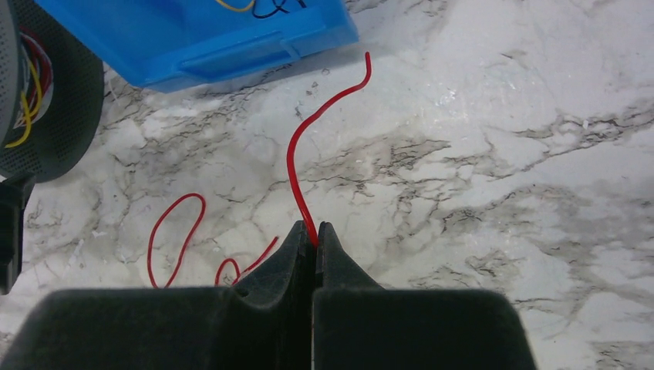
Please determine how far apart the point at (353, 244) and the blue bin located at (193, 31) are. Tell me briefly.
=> Just about 20.9 centimeters.
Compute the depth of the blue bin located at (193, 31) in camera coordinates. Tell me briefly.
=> Approximately 26.5 centimeters.
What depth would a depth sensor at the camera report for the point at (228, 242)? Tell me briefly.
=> Depth: 27.6 centimeters.
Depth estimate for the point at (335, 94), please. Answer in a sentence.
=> The camera is 24.2 centimeters from the point at (335, 94).
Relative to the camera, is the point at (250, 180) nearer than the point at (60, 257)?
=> yes
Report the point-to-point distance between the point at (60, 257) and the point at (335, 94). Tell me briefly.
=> Straight line: 31.9 centimeters.
